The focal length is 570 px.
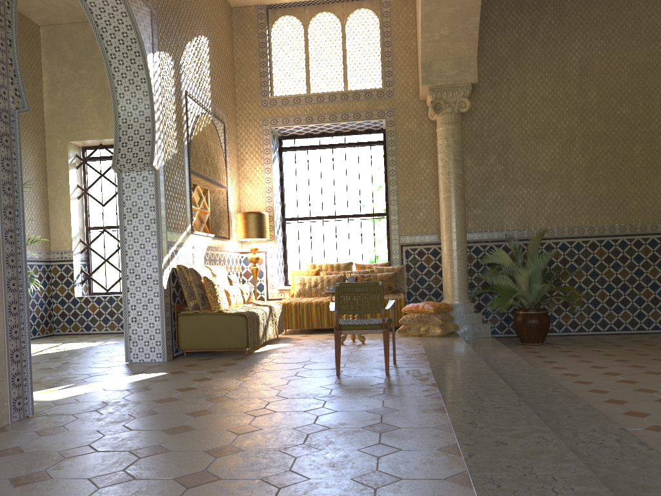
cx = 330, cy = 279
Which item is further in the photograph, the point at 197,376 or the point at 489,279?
the point at 489,279

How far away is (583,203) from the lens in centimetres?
1327

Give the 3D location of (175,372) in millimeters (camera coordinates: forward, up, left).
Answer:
(8178, -1330, 2221)

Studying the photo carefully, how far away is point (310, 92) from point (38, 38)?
7153 mm

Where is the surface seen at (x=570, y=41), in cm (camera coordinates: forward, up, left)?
(1324, 553, -556)

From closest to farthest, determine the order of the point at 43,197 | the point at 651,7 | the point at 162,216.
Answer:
the point at 162,216 < the point at 651,7 < the point at 43,197

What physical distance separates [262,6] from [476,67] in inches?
218

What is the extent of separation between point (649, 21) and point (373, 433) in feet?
42.5

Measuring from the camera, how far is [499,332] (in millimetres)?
13535

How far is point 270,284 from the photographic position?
46.4 feet

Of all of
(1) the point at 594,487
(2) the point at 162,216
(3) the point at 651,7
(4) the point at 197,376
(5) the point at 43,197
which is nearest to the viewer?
(1) the point at 594,487

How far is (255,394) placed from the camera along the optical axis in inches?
255

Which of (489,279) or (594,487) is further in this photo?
(489,279)

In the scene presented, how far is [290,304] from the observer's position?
12.8 meters

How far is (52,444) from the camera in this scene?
15.7ft

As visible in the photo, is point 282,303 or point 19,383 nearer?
point 19,383

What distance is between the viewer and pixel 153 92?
9.13m

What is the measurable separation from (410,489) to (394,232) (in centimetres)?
1061

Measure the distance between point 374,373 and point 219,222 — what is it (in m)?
6.69

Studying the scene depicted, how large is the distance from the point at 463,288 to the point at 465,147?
343cm

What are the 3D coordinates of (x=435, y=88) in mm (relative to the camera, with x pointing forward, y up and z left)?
(12588, 4222, -2310)

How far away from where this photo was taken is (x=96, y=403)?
6.32 metres

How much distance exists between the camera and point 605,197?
1320 centimetres
